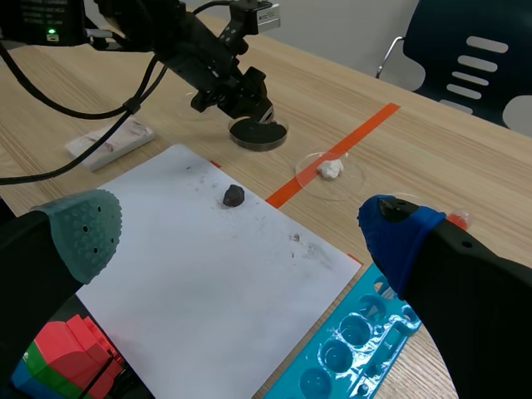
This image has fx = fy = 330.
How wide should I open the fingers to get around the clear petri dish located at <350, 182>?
9.3 cm
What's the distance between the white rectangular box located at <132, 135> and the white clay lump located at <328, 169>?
28.1 cm
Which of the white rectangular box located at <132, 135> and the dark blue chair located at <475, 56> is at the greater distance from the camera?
the dark blue chair
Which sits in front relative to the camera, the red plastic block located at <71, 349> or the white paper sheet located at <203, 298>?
the red plastic block
